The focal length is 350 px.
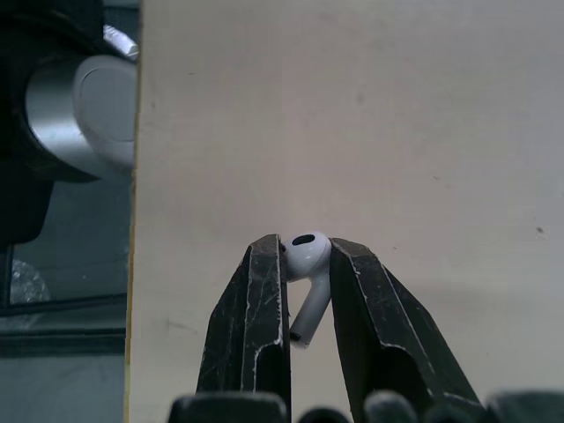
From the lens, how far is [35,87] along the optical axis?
22.0 cm

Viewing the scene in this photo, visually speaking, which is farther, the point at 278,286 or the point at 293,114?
the point at 293,114

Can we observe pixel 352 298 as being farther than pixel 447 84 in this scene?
No

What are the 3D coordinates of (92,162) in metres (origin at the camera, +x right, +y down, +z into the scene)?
(-0.131, -0.034, 0.235)

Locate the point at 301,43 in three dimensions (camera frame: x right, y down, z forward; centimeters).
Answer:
(0.7, -5.9, 12.1)

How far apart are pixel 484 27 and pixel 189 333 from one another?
145 millimetres

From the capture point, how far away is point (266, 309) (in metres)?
0.064

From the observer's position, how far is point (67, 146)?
0.225 m

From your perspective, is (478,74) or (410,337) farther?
(478,74)

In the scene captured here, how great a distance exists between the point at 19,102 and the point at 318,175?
21.9 cm

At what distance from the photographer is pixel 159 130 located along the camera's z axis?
4.67 inches

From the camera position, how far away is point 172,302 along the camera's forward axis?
4.40 inches

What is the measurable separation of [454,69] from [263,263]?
98 millimetres

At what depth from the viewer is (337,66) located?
120mm

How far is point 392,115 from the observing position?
117 millimetres

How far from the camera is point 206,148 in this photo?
0.118 metres

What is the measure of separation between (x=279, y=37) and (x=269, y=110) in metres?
0.027

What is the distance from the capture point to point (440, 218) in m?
0.112

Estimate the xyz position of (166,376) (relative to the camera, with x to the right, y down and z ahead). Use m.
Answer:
(-0.037, 0.053, 0.108)

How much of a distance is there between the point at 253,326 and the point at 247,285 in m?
0.011

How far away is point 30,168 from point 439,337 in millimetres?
286
